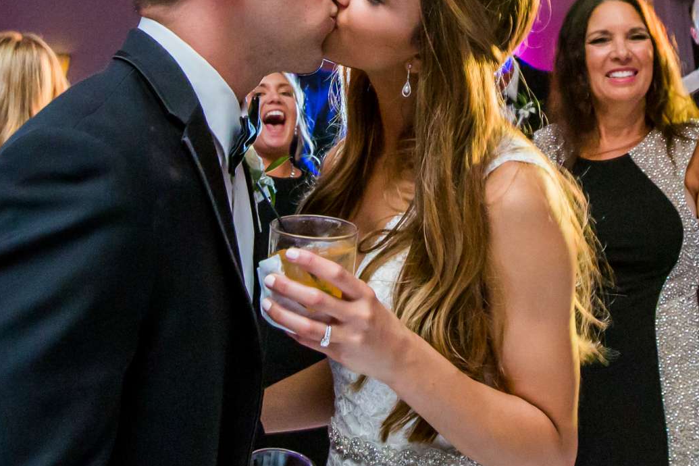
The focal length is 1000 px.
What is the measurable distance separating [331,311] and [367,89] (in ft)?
2.55

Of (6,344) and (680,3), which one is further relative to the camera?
(680,3)

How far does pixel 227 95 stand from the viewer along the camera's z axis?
122cm

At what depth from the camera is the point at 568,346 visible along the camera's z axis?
141 centimetres

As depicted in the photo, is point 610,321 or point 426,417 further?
point 610,321

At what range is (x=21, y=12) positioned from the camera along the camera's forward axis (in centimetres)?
1179

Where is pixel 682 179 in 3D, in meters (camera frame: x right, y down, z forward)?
(0.86, -0.14, 2.54)

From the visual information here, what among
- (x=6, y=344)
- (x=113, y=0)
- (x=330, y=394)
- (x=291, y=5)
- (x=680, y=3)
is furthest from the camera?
(x=113, y=0)

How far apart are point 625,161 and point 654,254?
0.28m

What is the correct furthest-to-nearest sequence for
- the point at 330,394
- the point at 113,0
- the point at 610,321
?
the point at 113,0
the point at 610,321
the point at 330,394

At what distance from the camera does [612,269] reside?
2.45 metres

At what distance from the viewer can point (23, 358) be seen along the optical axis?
0.93 meters

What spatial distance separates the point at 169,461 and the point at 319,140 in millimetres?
2634

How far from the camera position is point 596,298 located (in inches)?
95.8

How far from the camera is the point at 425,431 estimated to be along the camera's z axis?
60.3 inches

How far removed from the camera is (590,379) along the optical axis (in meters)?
2.40

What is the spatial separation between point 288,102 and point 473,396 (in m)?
2.41

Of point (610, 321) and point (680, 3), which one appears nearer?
point (610, 321)

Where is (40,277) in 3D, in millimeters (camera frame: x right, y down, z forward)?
(-286, 39, 942)

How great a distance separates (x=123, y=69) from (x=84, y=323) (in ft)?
1.02

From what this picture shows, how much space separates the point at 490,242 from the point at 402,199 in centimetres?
29

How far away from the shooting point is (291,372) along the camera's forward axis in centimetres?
185

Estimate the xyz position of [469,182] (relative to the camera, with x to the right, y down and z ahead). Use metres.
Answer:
(0.18, -0.08, 1.45)
